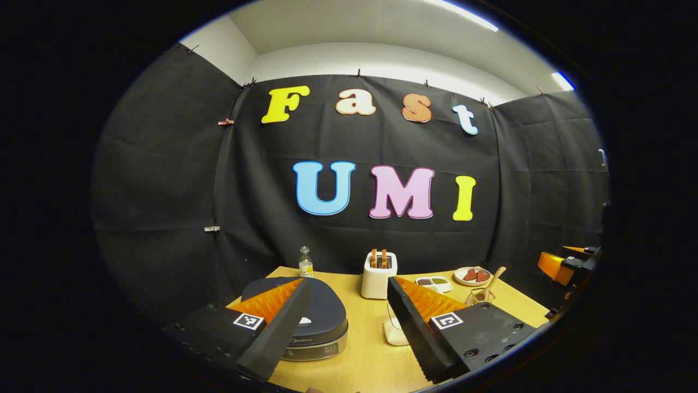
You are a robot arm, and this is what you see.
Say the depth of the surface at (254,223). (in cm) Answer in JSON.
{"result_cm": 89.0}
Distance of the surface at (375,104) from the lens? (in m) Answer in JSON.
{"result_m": 0.931}
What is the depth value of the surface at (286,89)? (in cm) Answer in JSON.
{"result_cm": 91.1}
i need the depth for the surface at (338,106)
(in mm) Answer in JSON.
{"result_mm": 928}
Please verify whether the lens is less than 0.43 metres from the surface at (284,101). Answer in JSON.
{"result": false}
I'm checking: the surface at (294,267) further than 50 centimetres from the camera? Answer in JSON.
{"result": true}
